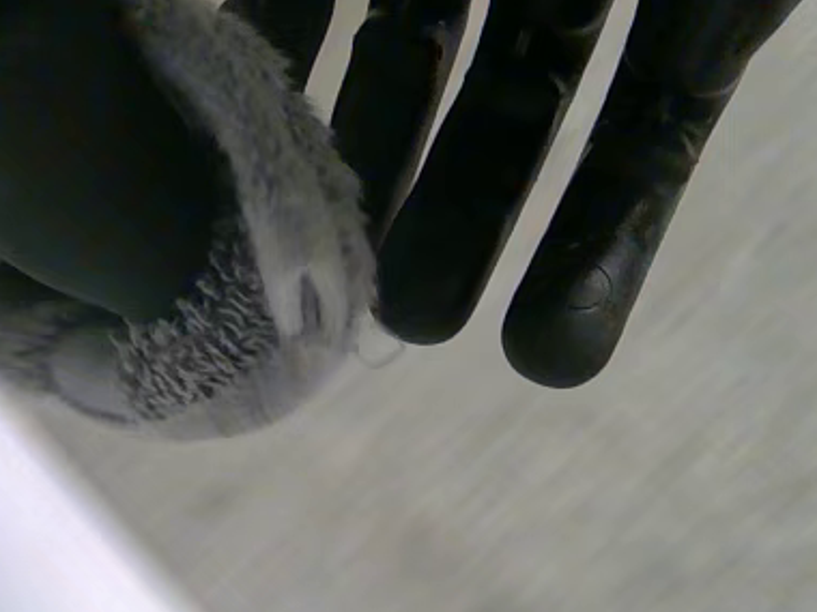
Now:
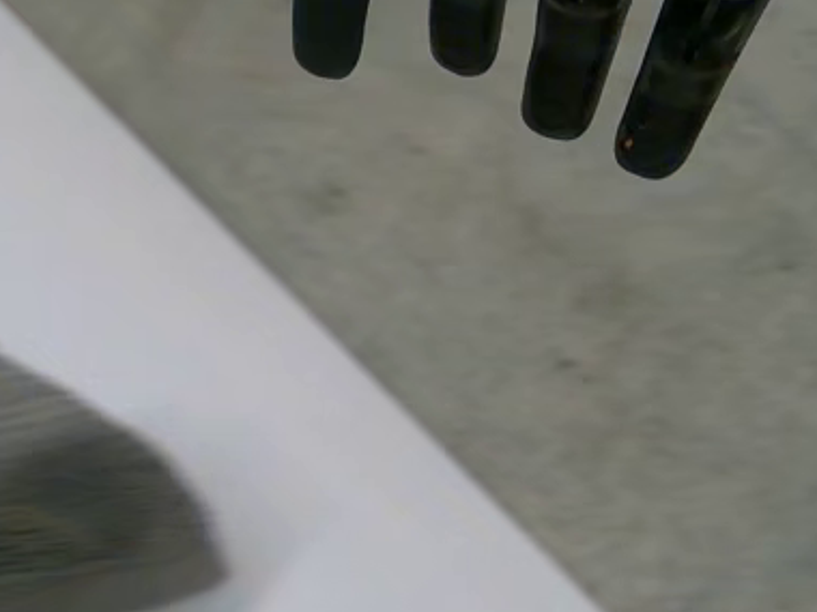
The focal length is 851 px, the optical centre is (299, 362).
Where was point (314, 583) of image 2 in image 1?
out of view
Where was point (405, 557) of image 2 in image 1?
out of view
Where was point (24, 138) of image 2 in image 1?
out of view
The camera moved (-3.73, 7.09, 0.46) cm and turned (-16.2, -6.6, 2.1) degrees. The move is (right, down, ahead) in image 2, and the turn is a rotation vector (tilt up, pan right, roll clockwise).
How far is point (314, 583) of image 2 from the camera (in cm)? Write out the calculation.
In image 1: out of view, so can't triangulate
Depth by eye ≈ 39.1 cm
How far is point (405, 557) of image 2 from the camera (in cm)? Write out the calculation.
In image 1: out of view, so can't triangulate
Depth by eye ≈ 46.8 cm
